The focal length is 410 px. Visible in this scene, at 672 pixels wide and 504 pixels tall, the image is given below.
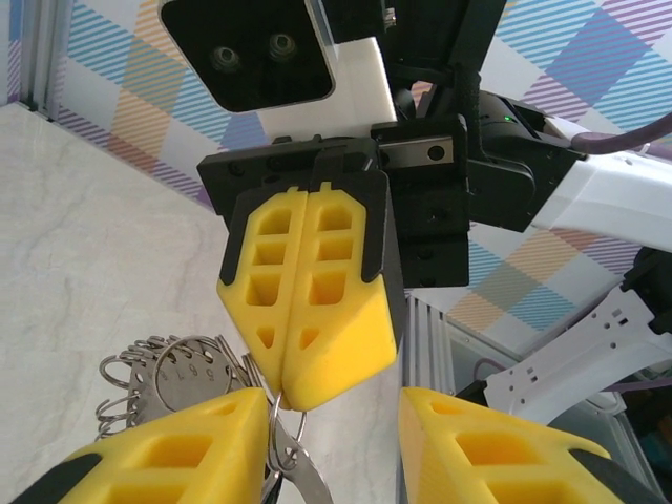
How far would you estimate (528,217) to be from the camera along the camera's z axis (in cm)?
23.8

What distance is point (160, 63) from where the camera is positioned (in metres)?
0.62

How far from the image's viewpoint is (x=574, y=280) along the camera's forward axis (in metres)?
0.73

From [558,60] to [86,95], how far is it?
2.350 feet

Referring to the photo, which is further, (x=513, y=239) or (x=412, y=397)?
(x=513, y=239)

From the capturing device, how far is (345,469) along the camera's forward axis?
0.48 m

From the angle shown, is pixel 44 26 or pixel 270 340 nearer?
pixel 270 340

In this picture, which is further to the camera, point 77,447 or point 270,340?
point 77,447

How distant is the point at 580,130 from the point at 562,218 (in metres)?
0.06

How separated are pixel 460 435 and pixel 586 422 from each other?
0.93 meters

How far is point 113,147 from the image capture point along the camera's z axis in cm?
72.1

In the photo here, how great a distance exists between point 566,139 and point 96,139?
29.16 inches

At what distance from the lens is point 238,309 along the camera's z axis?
0.12 meters

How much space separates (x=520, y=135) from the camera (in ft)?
0.70

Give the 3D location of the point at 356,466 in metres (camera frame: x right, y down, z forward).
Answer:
(0.032, 0.256, 0.492)

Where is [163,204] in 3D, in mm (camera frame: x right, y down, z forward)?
(-256, -75, 631)

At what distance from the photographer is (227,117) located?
2.164 ft
